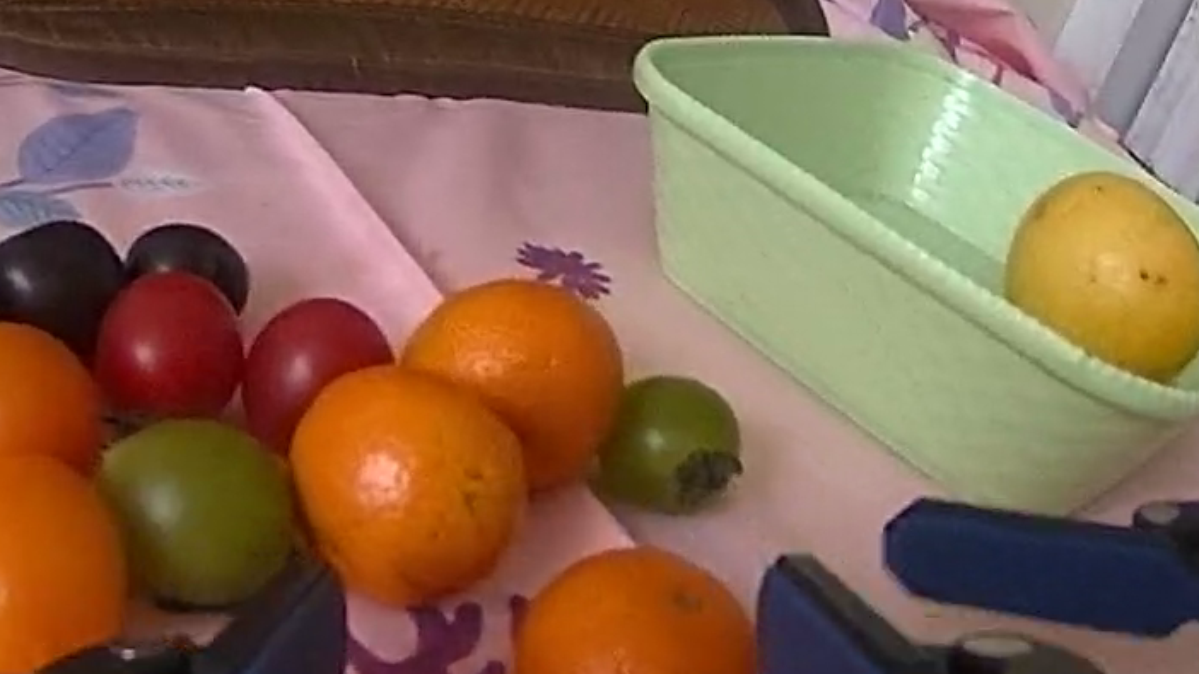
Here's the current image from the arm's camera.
Is the large orange at [403, 468] wider than a width of 20 mm?
yes
Reply with right or left: which side of the green basket at [897, 152] is the large orange at [403, 468] on in the image?
left
In this photo, which way must the large orange at [403, 468] travel vertically to reach the green basket at [897, 152]: up or down?
up
Toward the green basket at [897, 152]: does the large orange at [403, 468] go closer to the camera or farther from the camera?
farther
